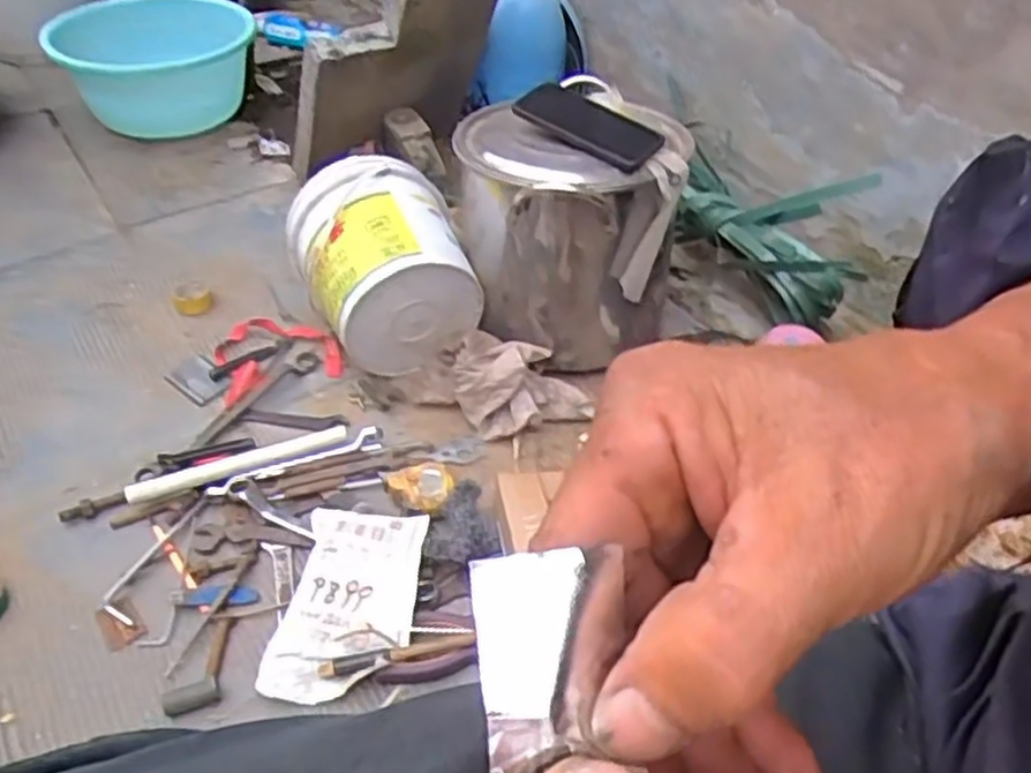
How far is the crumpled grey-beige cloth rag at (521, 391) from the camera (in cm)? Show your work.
Edge pixels: (455, 400), (592, 400)
Physical size: about 16.4 cm
Size in pixels = 592 - 455 = 137 px
Focal length: about 840 px
Distance = focal length * physical size / size in pixels = 840 * 16.4 / 137 = 100.6 cm
